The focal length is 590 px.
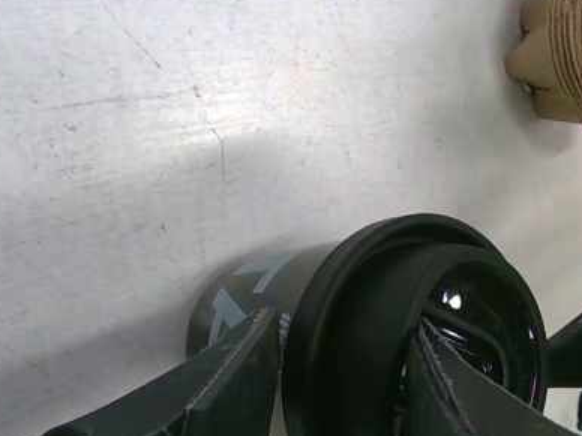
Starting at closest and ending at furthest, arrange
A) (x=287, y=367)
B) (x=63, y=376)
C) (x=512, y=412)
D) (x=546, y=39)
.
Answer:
(x=512, y=412), (x=287, y=367), (x=63, y=376), (x=546, y=39)

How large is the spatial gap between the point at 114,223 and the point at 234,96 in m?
0.071

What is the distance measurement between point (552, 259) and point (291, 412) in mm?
314

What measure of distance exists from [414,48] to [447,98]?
3.5 cm

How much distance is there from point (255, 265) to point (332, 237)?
0.234 feet

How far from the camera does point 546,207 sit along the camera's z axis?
391mm

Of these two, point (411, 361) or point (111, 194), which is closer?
point (411, 361)

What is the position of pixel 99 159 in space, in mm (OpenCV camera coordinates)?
(-63, -19, 204)

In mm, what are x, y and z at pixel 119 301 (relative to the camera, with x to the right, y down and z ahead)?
(-57, 29, 204)

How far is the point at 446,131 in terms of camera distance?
1.063ft

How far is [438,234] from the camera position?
6.58 inches

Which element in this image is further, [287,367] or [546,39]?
[546,39]

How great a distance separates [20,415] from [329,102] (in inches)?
6.82

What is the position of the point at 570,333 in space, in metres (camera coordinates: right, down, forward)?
(0.095, 0.039, 0.190)

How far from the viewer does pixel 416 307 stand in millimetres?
134

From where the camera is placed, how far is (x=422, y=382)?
0.101m

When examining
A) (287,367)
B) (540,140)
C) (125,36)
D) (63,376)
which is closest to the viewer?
(287,367)

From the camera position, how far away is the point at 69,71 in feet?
0.659

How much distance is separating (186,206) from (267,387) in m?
0.104

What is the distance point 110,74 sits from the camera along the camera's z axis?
209 mm

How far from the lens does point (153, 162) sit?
0.709 ft

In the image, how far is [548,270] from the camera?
1.274 feet

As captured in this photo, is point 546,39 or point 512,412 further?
point 546,39
